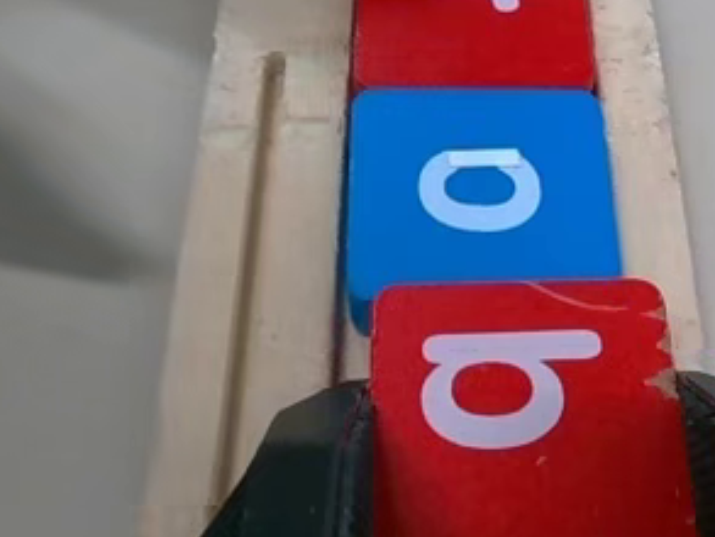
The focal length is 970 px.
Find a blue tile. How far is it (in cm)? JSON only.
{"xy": [477, 186], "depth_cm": 11.8}
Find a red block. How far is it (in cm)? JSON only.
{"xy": [530, 430], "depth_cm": 9.2}
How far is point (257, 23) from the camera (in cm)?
13.7
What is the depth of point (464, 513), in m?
0.088
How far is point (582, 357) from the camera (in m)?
0.096
